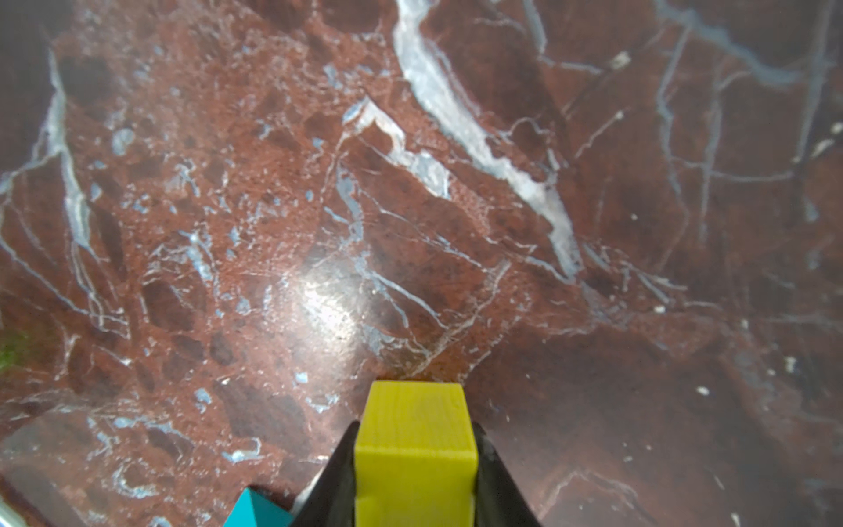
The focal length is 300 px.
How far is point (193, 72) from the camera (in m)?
0.087
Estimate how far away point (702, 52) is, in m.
0.079
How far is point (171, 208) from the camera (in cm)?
9.5
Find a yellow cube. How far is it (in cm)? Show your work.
Position in the image: (414, 447)
Opposite edges: (354, 454), (477, 454)
Span in the image = 477 - 354 = 123 px
Actual span: about 3.0 cm
Distance = focal length * actual span / span in the image = 300 * 3.0 / 123 = 7.3 cm
